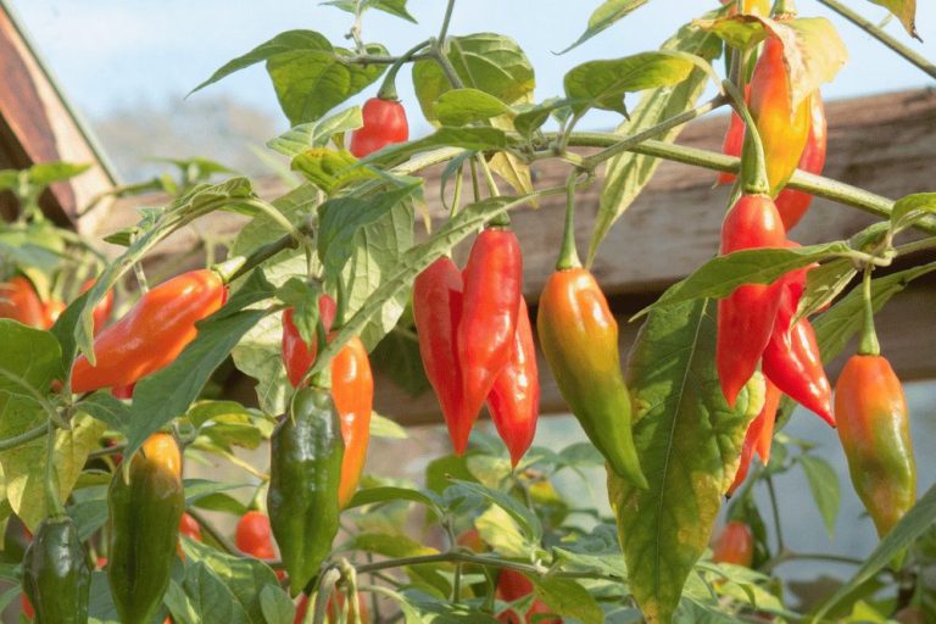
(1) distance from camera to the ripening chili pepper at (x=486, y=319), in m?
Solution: 0.712
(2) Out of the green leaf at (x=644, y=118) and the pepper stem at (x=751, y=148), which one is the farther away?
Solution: green leaf
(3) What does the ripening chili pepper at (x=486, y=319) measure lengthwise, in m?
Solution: 0.072
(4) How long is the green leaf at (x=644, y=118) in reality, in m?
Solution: 0.094
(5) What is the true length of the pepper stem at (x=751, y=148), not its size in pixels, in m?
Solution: 0.036
